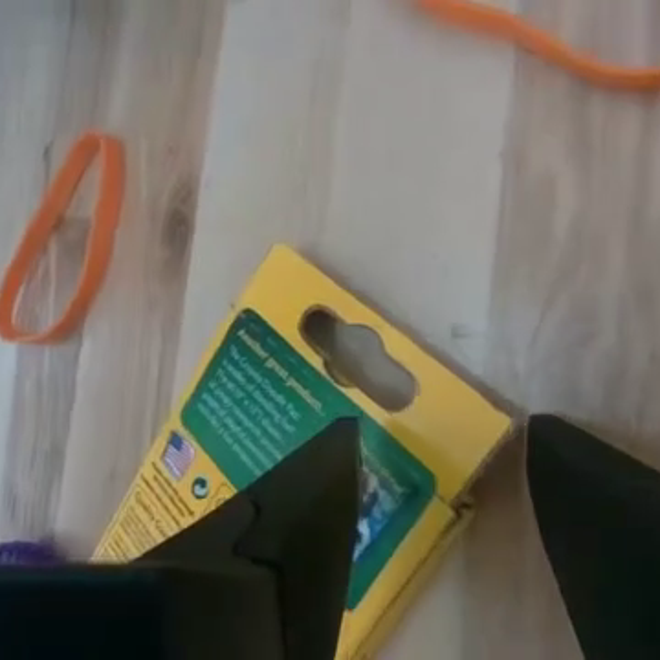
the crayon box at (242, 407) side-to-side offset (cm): 4.3 left
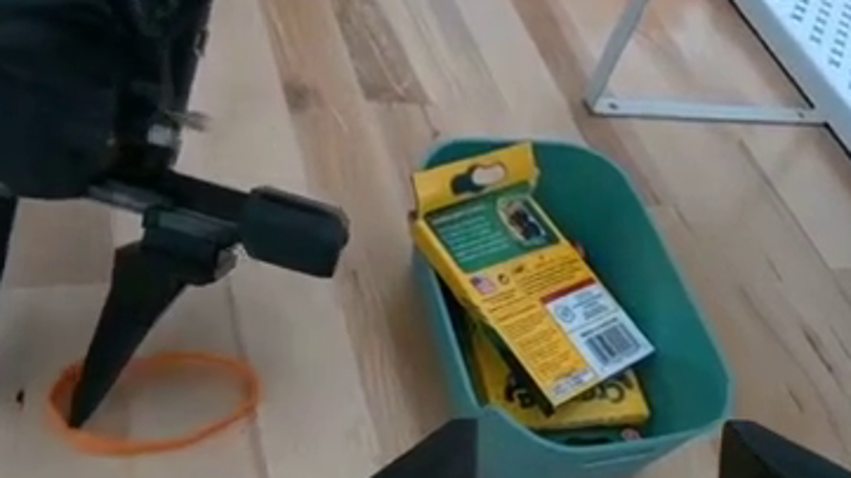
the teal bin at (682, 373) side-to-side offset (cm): 5.5 right
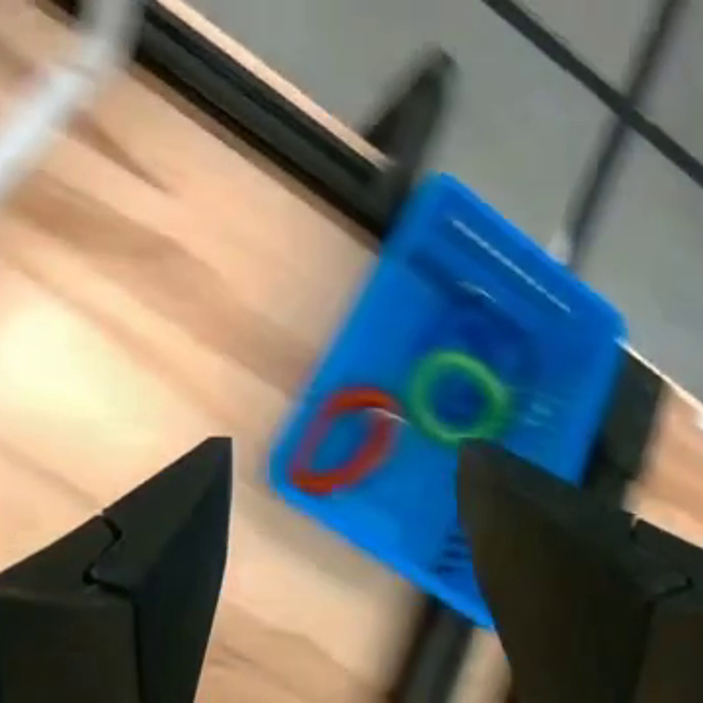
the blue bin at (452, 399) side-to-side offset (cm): 6.8 right
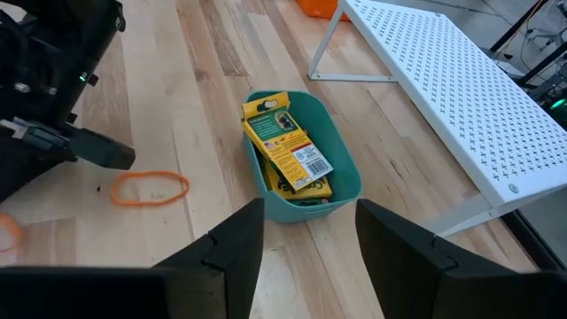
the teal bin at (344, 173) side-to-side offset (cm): 5.8 right
